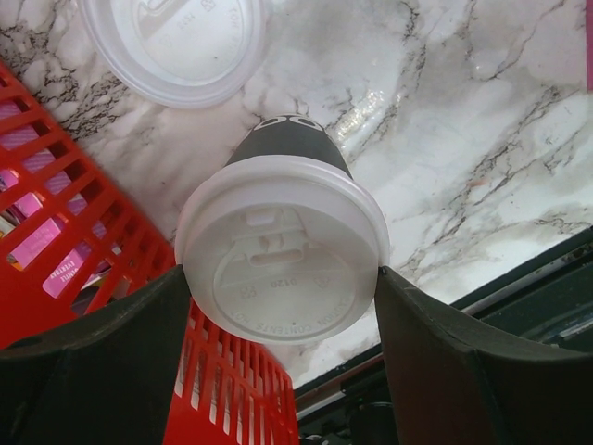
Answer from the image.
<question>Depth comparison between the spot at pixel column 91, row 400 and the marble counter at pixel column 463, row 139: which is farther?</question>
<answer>The more distant is the marble counter at pixel column 463, row 139.</answer>
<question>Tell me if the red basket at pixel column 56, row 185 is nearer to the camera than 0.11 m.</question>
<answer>nope</answer>
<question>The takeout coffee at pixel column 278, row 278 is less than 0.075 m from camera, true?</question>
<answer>nope</answer>
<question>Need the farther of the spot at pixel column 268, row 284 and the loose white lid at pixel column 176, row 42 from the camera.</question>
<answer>The loose white lid at pixel column 176, row 42 is farther.</answer>
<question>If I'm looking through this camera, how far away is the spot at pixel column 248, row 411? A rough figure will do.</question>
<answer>I'd estimate 0.26 m.</answer>
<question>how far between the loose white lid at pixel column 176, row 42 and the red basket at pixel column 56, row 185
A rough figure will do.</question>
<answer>About 0.10 m, straight-line.</answer>
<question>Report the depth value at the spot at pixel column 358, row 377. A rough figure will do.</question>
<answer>0.38 m.</answer>
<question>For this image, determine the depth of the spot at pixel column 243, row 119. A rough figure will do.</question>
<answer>Looks like 0.23 m.</answer>
